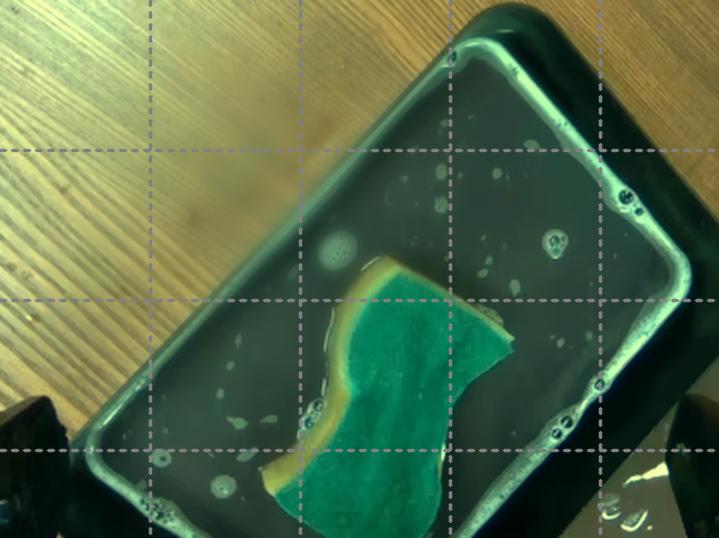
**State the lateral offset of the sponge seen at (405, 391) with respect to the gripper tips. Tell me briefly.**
Just about 0.016 metres right.

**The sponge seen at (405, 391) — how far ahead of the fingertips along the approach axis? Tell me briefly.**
Close to 0.124 metres.

